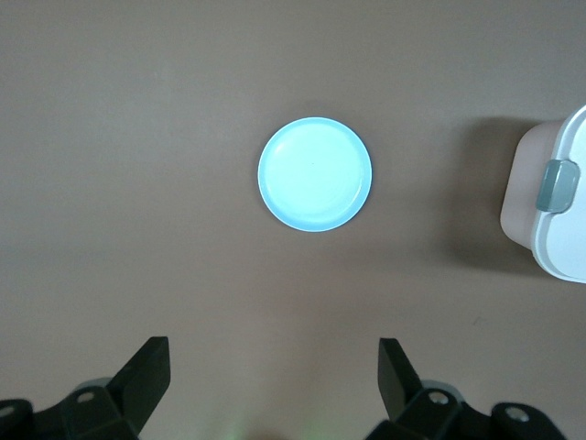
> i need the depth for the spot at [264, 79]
About 57.2 centimeters
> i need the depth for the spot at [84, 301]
About 65.3 centimeters
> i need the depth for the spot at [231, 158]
About 59.7 centimeters
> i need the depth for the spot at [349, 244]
About 61.9 centimeters
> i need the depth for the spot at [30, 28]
About 56.9 centimeters
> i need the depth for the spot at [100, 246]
About 63.3 centimeters
